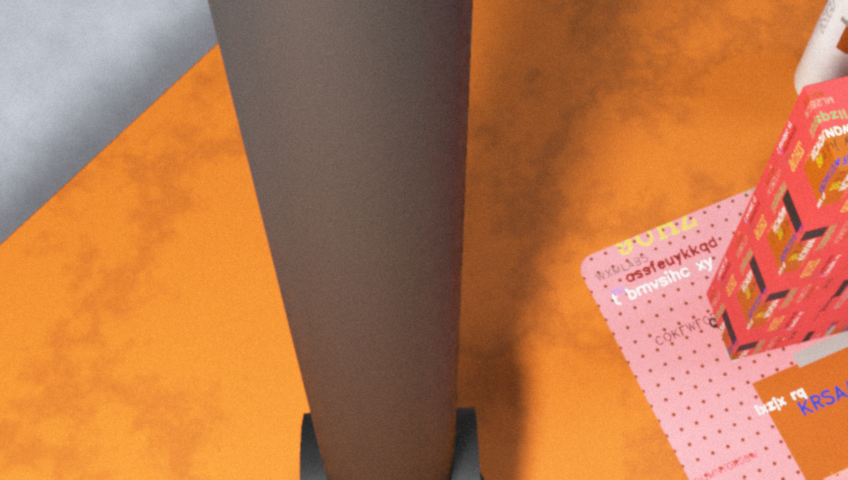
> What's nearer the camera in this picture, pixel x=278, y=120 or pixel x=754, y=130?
Pixel x=278, y=120.
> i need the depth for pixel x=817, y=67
101.6 cm.
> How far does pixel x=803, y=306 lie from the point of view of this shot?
90.2 cm.
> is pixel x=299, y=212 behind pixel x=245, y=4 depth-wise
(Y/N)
Y.
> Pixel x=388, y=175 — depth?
41.3 cm.
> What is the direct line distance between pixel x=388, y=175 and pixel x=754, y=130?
68.9 cm.
